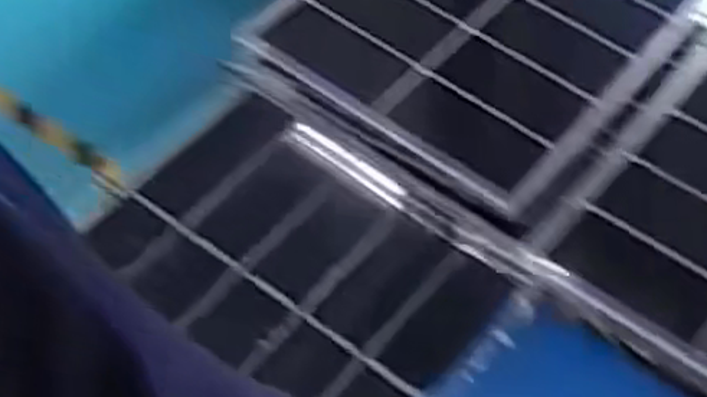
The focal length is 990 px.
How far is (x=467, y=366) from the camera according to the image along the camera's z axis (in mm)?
723

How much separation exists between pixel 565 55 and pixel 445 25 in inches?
4.36

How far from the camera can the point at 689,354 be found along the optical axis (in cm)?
66.2

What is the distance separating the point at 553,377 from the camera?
27.91 inches

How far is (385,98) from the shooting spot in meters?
0.89

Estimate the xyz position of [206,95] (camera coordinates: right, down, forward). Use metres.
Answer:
(-0.122, -0.087, 0.907)

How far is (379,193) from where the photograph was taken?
81.6 cm

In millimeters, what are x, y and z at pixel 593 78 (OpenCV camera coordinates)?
(206, -104, 840)

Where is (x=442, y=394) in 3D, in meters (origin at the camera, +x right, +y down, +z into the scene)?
(0.065, 0.143, 0.716)

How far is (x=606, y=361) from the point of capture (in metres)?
0.71

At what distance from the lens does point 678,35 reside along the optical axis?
0.86 m

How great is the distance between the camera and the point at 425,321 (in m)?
0.74

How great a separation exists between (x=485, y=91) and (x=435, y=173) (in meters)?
0.09

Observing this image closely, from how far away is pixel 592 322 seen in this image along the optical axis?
721 millimetres
